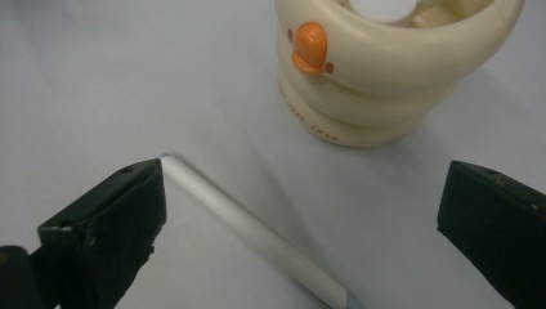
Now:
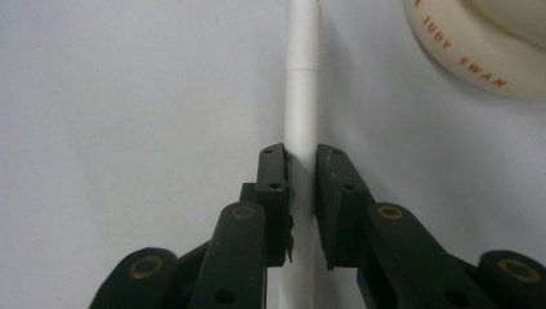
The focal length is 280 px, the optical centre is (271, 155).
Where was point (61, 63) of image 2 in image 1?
[46, 151]
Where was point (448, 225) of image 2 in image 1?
[329, 231]
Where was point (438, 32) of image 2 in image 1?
[296, 112]
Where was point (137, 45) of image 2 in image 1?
[106, 133]
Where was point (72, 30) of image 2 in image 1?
[56, 126]
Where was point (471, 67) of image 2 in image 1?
[318, 131]
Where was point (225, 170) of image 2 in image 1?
[175, 215]
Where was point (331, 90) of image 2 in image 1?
[244, 151]
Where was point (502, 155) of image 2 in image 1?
[355, 180]
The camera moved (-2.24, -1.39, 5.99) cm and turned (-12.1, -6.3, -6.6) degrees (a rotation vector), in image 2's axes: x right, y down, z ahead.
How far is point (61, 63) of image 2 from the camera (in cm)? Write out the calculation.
Match in image 1: (46, 151)
Lens distortion: small
With the camera's turn undone = (46, 151) rotated by (12.1, 6.3, 6.6) degrees = (91, 70)
Shift in x = 91 - 61 = 30 px
Pixels from centre = 91 - 271 = -180 px
Depth = (focal length * move right - pixels from centre * move ahead) / shift = (280 * (-2.24) - (-180) * 5.99) / 30 = (-627.2 - (-1078.2)) / 30 = 451 / 30 = 15.0 cm
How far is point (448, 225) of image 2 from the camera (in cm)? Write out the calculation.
Match in image 1: (329, 231)
Lens distortion: small
With the camera's turn undone = (329, 231) rotated by (12.1, 6.3, 6.6) degrees = (353, 179)
Shift in x = 353 - 448 = -95 px
Pixels from centre = 353 - 271 = 82 px
Depth = (focal length * move right - pixels from centre * move ahead) / shift = (280 * (-2.24) - 82 * 5.99) / (-95) = (-627.2 - 491.18) / (-95) = -1118.38 / (-95) = 11.8 cm
